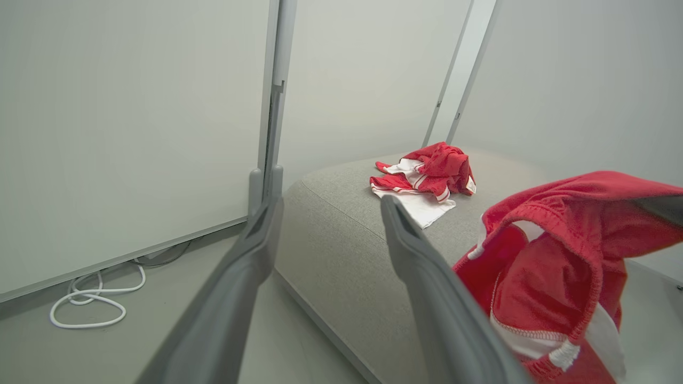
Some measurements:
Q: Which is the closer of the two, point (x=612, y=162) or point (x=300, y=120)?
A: point (x=300, y=120)
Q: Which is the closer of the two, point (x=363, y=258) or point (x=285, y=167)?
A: point (x=363, y=258)
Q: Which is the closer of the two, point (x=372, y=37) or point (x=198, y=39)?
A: point (x=198, y=39)
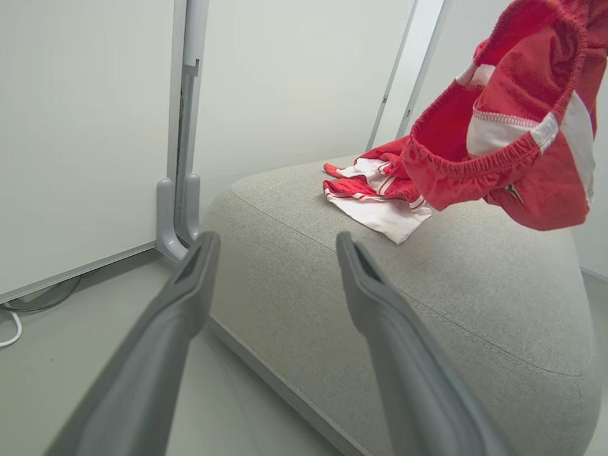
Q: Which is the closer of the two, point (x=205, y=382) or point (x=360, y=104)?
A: point (x=205, y=382)
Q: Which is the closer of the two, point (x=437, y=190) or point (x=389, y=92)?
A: point (x=437, y=190)
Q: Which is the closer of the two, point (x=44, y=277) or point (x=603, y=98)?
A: point (x=44, y=277)
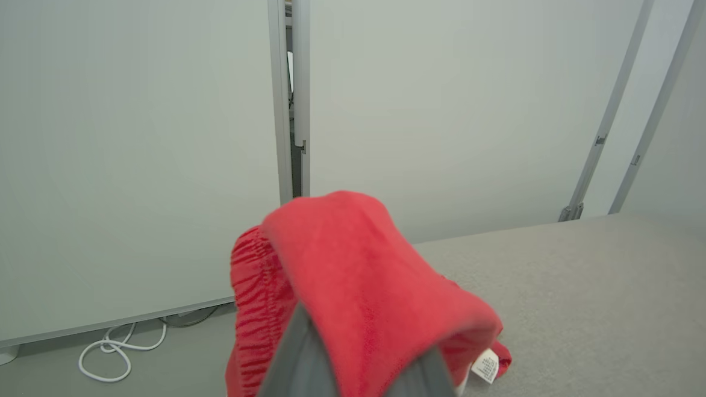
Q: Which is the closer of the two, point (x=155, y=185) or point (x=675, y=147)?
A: point (x=155, y=185)
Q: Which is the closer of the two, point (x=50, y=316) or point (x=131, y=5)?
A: point (x=131, y=5)
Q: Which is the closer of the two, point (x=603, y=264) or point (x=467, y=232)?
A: point (x=603, y=264)
